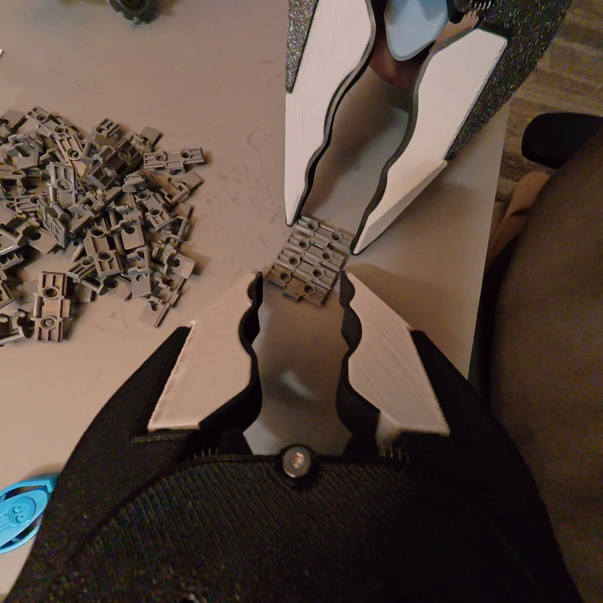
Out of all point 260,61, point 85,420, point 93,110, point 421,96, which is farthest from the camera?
point 260,61

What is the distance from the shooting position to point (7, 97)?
17.8 centimetres

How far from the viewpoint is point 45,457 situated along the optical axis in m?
0.127

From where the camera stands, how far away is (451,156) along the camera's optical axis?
0.384 ft

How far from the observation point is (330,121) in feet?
0.394

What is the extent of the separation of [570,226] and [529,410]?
0.112 metres

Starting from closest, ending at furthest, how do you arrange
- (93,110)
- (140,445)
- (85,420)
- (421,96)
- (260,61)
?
1. (140,445)
2. (421,96)
3. (85,420)
4. (93,110)
5. (260,61)

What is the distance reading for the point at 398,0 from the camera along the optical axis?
10.9 cm

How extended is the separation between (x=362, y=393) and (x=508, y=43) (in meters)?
0.137

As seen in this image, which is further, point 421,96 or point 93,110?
point 93,110

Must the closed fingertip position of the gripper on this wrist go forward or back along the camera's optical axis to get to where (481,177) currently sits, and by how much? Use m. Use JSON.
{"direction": "forward", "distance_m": 0.033}

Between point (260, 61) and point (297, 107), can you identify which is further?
point (260, 61)

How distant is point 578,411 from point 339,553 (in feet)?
0.523

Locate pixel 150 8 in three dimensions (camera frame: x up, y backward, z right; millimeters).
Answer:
(241, -208, -124)

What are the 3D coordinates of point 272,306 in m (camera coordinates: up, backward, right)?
(-0.003, -0.153, -0.017)

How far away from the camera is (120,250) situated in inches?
5.64

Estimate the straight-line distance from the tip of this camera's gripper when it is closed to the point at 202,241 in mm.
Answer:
68

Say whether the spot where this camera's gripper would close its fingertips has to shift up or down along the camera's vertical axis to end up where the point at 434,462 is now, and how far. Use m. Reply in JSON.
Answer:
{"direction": "down", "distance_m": 0.050}

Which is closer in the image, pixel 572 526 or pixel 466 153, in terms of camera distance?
pixel 572 526

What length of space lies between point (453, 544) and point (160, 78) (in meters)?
0.289

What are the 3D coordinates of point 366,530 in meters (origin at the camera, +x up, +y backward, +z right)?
(-0.039, -0.043, 0.011)

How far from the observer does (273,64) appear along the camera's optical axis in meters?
0.201

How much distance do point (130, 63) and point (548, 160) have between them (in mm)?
456

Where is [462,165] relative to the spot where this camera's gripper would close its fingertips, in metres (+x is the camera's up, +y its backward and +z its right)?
(0.086, -0.035, 0.119)

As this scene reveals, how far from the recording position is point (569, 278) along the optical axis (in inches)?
5.60

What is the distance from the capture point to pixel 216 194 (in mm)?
170

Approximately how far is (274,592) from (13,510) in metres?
0.155
